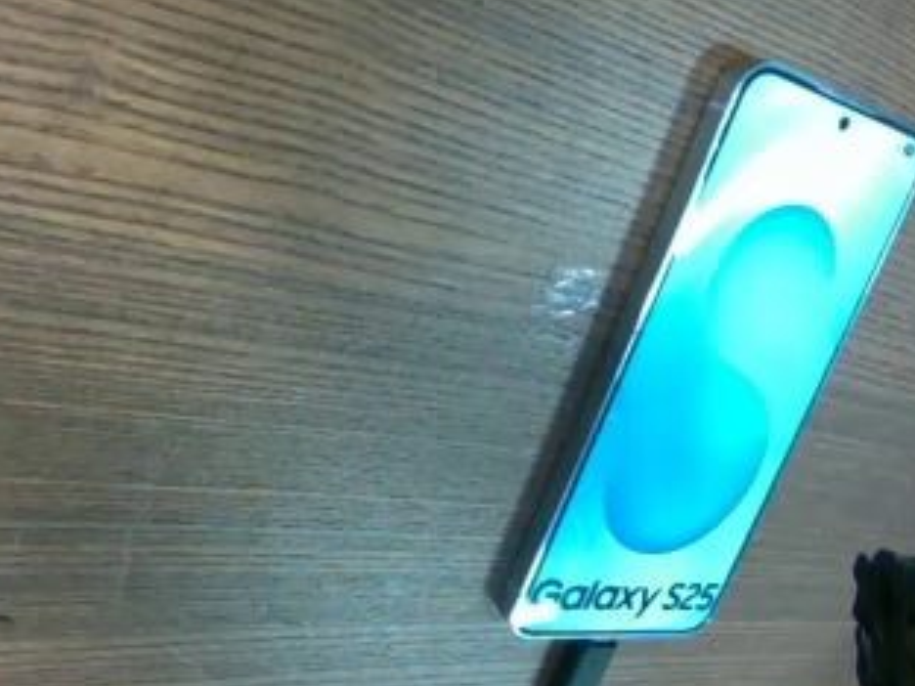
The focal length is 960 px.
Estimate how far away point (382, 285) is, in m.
0.186
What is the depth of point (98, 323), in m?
0.162
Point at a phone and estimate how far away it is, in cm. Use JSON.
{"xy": [805, 168], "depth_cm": 21.7}
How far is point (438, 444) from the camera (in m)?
0.206
